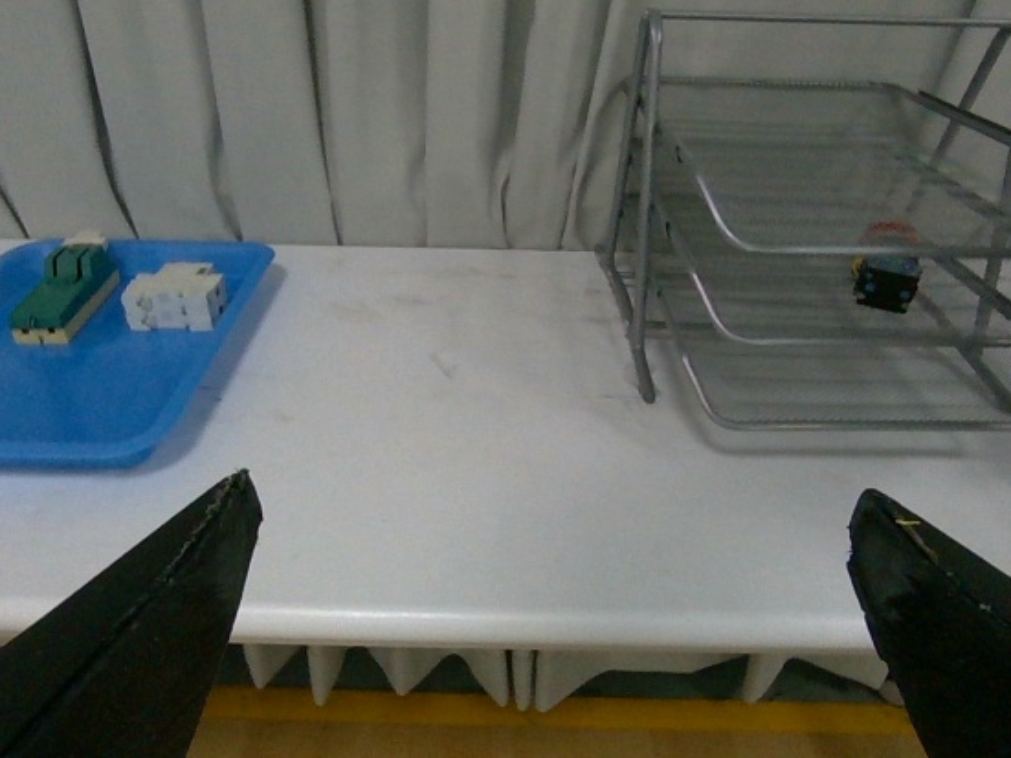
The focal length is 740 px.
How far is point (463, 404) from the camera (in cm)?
55.2
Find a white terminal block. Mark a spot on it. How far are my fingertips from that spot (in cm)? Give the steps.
Where the fingertips would meet: at (540, 482), depth ≈ 10.2 cm
White terminal block: at (177, 296), depth ≈ 61.6 cm
Forward = object depth - fingertip depth = 61.6 - 10.2 = 51.4 cm
Right of the fingertips ≈ -26.1 cm
Down from the fingertips ≈ -4.8 cm
Straight-line distance = sqrt(forward^2 + right^2 + down^2) = sqrt(51.4^2 + (-26.1)^2 + (-4.8)^2) = 57.8 cm
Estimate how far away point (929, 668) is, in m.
0.08
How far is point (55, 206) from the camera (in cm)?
73.0
